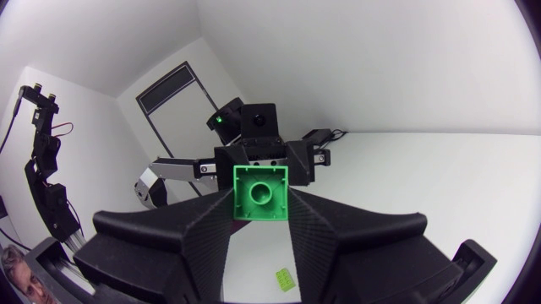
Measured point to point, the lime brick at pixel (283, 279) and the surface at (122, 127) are 2.912 m apart.
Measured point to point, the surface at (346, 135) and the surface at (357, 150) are 0.265 m apart.
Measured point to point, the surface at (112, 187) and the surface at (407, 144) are 2.195 m apart.
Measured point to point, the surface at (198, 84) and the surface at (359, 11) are 2.780 m apart.
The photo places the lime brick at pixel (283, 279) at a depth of 0.381 m.
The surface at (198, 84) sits 2.857 m from the camera.
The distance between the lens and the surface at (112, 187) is 1.397 m.
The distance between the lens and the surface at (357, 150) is 0.781 m.
